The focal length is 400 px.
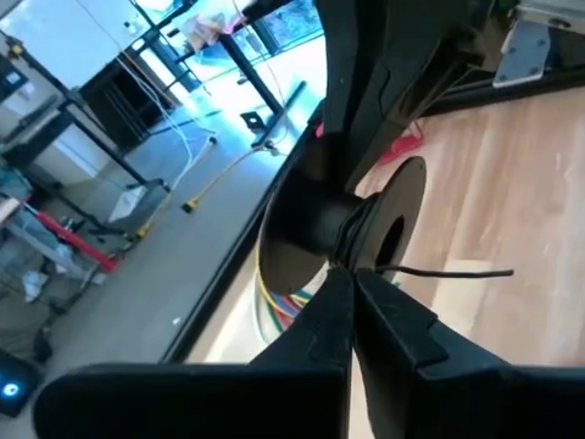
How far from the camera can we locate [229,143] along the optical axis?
350.3cm

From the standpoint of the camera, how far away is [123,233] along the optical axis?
3218 mm

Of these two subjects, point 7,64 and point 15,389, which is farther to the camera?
point 7,64

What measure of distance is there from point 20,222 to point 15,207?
31.2 centimetres

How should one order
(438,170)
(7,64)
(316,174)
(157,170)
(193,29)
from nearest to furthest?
(316,174), (438,170), (193,29), (7,64), (157,170)

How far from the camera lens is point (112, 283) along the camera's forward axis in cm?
292.3

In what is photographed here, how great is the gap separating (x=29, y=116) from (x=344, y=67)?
3.60 meters

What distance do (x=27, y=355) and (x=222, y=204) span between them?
5.482 ft

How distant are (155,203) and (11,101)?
1.24m

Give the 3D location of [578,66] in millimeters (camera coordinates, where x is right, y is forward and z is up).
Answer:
(299, 399, 160)

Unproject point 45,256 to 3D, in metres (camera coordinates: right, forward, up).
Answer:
(-1.980, 3.215, -0.299)

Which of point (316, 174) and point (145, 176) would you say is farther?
point (145, 176)

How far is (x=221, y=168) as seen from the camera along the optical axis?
3.22m

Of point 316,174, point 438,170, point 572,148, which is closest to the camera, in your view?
point 316,174

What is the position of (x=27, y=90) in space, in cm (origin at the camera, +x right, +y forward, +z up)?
(-201.7, 306.2, 97.9)

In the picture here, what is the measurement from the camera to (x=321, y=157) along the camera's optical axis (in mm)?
156

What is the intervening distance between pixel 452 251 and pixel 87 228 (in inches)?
143.10

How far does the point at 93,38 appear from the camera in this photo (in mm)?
3662

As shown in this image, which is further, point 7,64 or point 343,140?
point 7,64

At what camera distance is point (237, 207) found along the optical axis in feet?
8.57

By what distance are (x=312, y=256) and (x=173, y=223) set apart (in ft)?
9.85

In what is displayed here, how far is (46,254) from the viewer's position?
311.7cm

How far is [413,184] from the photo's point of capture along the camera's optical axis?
0.16m
